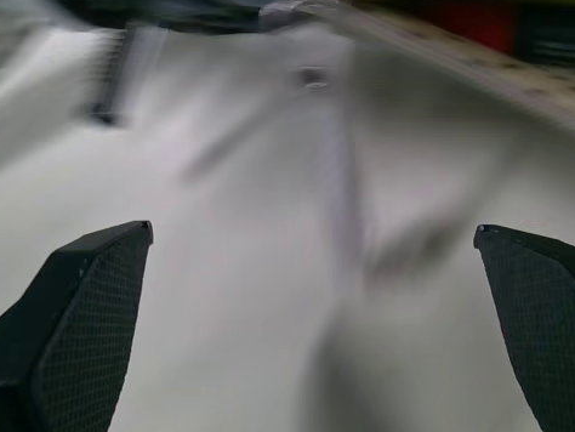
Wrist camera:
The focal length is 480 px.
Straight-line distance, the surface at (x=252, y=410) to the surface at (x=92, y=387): 0.07 meters.
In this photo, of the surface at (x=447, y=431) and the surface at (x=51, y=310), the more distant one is the surface at (x=447, y=431).
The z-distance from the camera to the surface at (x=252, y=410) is 0.13 meters.
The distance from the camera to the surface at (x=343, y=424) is 0.12 meters.
